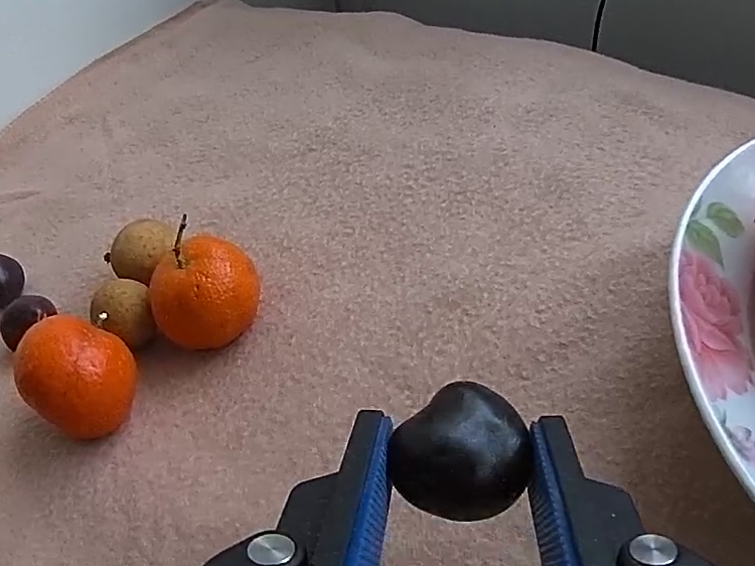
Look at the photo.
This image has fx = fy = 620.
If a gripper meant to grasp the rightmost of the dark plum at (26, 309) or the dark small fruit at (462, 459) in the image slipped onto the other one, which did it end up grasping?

the dark plum

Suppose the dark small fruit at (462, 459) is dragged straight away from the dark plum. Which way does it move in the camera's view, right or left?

right

